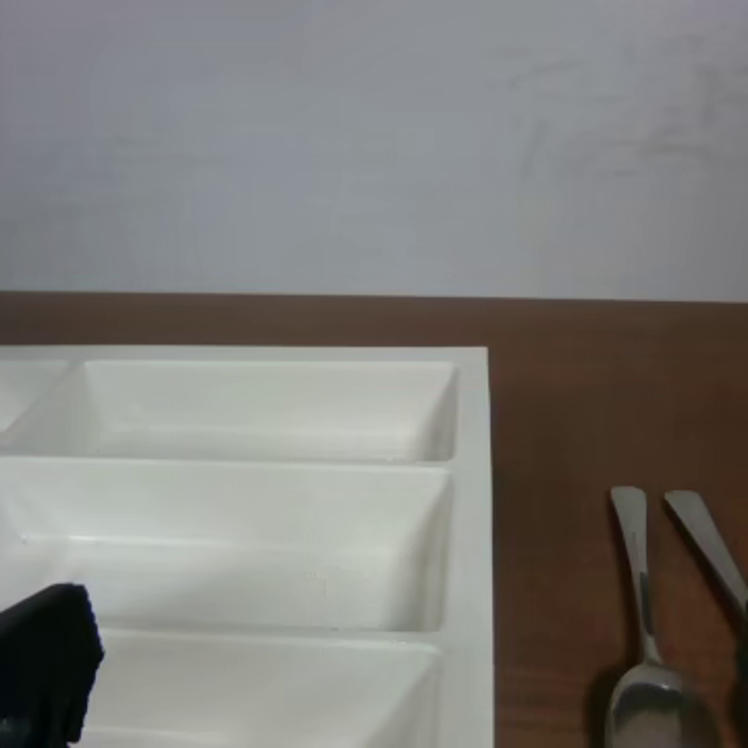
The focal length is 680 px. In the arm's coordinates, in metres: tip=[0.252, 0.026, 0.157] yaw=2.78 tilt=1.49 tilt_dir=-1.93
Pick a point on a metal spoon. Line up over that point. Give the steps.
Metal spoon: pixel (657, 717)
Where the gripper would land: below the picture
Offset right in the picture ≈ 0.090 m
Offset up in the picture ≈ 0.095 m
Picture right, in the arm's axes = (cos(yaw), sin(yaw)) = (cos(2.78), sin(2.78)) = (-0.935, 0.354)
Picture up, in the arm's axes = (-sin(yaw), cos(yaw)) = (-0.354, -0.935)
Move = offset right × picture right + offset up × picture up = 0.090 × (-0.935, 0.354) + 0.095 × (-0.354, -0.935) = (-0.118, -0.057) m
New position = tip + move = (0.252, 0.026) + (-0.118, -0.057) = (0.134, -0.031) m
Distance to move = √((-0.118)² + (-0.057)²) = 0.131 m
Already lined up (within 0.02 m)? 0.131 ≥ 0.02, so no
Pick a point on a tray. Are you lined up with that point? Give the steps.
Tray: pixel (237, 485)
Where the gripper would land: below the picture
Offset right in the picture ≈ -0.090 m
Offset up in the picture ≈ 0.198 m
Picture right, in the arm's axes = (cos(yaw), sin(yaw)) = (cos(2.78), sin(2.78)) = (-0.935, 0.354)
Picture up, in the arm's axes = (-sin(yaw), cos(yaw)) = (-0.354, -0.935)
Move = offset right × picture right + offset up × picture up = -0.090 × (-0.935, 0.354) + 0.198 × (-0.354, -0.935) = (0.014, -0.217) m
New position = tip + move = (0.252, 0.026) + (0.014, -0.217) = (0.266, -0.191) m
Distance to move = √(0.014² + (-0.217)²) = 0.217 m
Lined up (within 0.02 m)? 0.217 ≥ 0.02, so no
